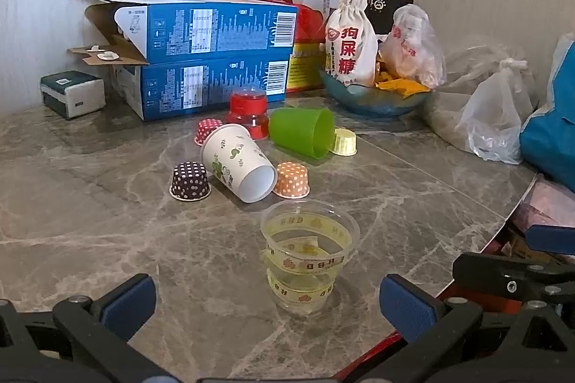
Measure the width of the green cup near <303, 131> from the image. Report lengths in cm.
Roughly 6.6 centimetres.
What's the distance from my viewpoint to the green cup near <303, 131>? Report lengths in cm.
Roughly 50.5 centimetres.
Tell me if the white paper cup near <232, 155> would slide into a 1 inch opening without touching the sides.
Nope.
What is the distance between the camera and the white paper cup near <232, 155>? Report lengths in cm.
Roughly 41.1 centimetres.
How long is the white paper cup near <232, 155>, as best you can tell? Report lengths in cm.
Roughly 10.0 centimetres.
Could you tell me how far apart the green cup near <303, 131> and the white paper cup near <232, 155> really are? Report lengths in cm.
Roughly 13.7 centimetres.
